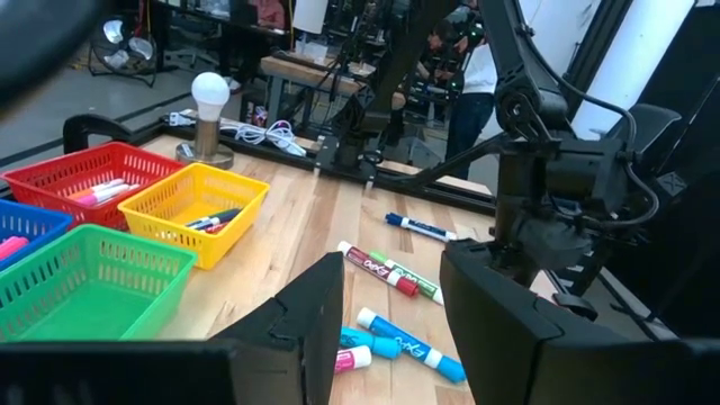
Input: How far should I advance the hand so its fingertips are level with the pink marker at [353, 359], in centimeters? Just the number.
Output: 16.9
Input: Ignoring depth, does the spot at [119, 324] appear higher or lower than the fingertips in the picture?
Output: lower
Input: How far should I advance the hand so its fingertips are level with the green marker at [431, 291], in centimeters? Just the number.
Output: 29.9
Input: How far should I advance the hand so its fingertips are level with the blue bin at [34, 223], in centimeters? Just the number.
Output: 21.5
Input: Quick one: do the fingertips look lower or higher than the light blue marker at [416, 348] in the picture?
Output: higher
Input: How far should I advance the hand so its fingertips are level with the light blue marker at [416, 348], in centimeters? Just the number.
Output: 19.7
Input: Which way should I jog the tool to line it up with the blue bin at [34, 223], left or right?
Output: left
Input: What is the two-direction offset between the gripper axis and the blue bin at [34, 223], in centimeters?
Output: left 32.0; down 7.6
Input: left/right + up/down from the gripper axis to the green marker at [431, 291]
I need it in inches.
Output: right 3.0; down 8.0
